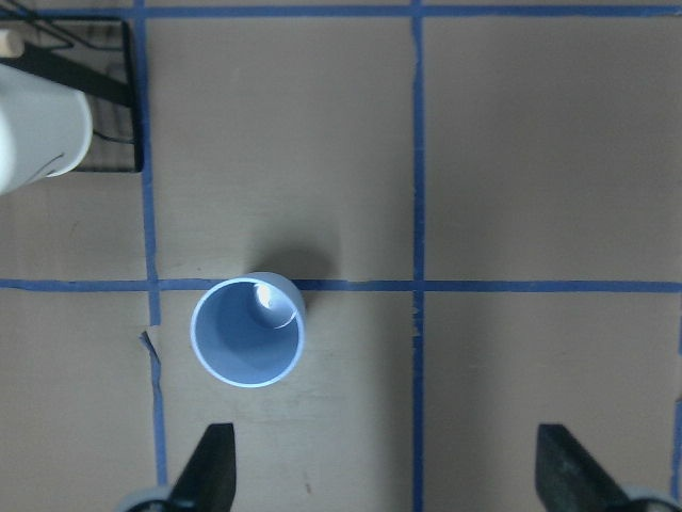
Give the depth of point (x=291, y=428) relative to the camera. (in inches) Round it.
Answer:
approximately 17in
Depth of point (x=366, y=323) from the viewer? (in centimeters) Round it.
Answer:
approximately 42cm
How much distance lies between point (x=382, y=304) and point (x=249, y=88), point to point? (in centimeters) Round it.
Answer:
approximately 21cm
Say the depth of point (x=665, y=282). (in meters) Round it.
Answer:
approximately 0.42m
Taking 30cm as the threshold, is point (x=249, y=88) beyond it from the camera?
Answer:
yep
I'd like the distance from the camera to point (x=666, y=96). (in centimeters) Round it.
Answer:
approximately 40cm
